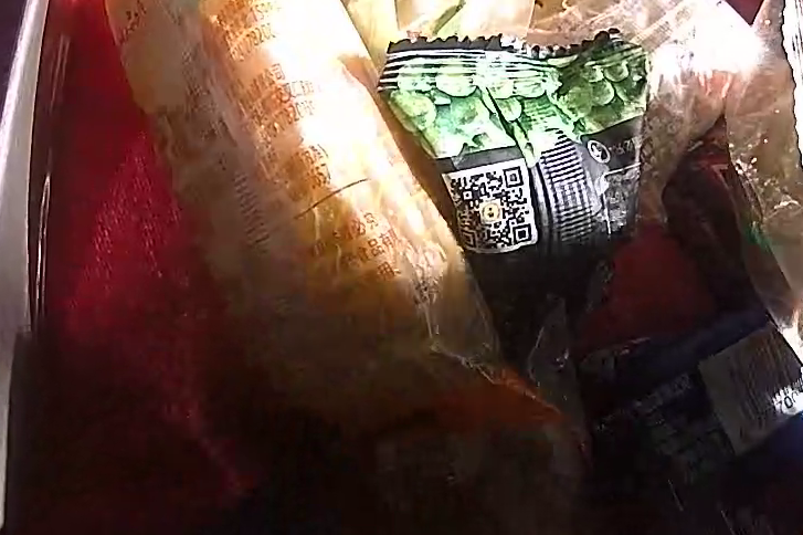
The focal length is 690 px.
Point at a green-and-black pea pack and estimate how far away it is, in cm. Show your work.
Pixel: (524, 145)
Opposite edges: (511, 42), (523, 346)
Size in pixels = sqrt((523 - 511)^2 + (346 - 42)^2) = 304 px
True size: about 4.6 cm
Distance from the camera = focal length * true size / size in pixels = 690 * 4.6 / 304 = 10.4 cm
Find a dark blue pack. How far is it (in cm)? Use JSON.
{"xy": [722, 410], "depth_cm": 12.4}
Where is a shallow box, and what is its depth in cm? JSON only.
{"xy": [38, 56], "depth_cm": 8.0}
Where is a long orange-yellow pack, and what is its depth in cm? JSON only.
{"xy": [270, 123], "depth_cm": 8.1}
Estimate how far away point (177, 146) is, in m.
0.087
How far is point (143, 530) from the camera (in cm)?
9.6
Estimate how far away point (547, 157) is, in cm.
9.8
